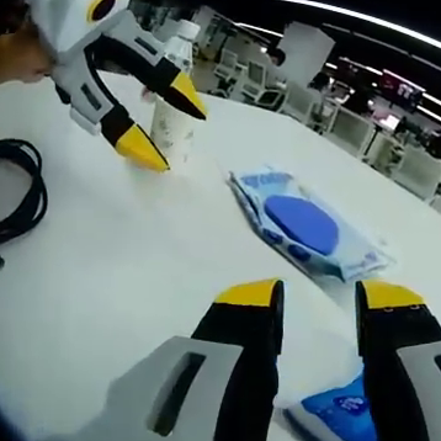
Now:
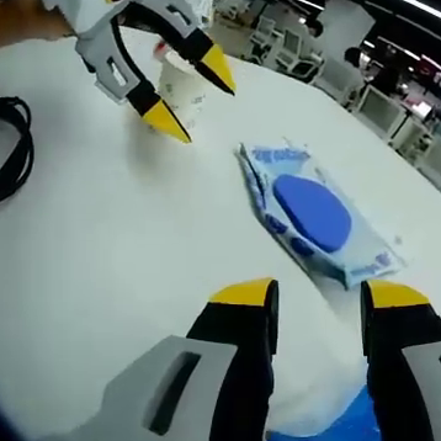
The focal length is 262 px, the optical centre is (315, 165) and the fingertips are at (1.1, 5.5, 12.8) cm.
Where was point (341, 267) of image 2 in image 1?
[337, 264]
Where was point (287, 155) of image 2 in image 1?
[272, 178]
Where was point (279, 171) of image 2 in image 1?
[267, 193]
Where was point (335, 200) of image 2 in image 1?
[321, 212]
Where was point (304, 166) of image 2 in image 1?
[289, 186]
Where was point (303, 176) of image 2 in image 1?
[289, 195]
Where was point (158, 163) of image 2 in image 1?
[159, 194]
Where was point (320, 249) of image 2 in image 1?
[316, 252]
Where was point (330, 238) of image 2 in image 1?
[323, 243]
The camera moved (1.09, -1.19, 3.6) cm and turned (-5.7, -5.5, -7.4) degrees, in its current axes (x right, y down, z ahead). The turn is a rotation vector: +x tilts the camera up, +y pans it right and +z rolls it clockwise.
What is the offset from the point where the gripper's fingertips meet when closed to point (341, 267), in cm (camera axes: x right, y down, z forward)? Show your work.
Same point in image 1: (337, 264)
Lens distortion: small
With the camera's turn undone = (337, 264) rotated by (5.7, 5.5, 7.4) degrees = (350, 240)
Parallax in y = 240 - 267 = -27 px
Pixels from centre = 240 - 165 = 75 px
Depth = (focal length · move down - pixels from centre · move ahead) / parallax = (262 · (-1.19) - 75 · 3.6) / (-27) = (-311.78 - 270) / (-27) = -581.78 / (-27) = 21.5 cm
Right of the camera ≈ 2.3 cm
Down from the camera ≈ 8.9 cm
From the fingertips = (right, down, depth) - fingertips = (2.3, 8.9, 21.5) - (1.1, 5.5, 12.8) = (1.2, 3.4, 8.7) cm
Between the fingers? no
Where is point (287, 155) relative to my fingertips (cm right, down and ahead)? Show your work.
Same point in image 1: (272, 178)
Lens distortion: too large to triangulate
Depth by eye ≈ 35.2 cm
Right of the camera = (x - centre x) · depth / focal length = (287 - 315) · 35.2 / 262 = -3.8 cm
Down from the camera = (y - centre y) · depth / focal length = (155 - 165) · 35.2 / 262 = -1.3 cm
From the fingertips = (right, down, depth) - fingertips = (-3.8, -1.3, 35.2) - (1.1, 5.5, 12.8) = (-4.9, -6.8, 22.4) cm
Between the fingers? no
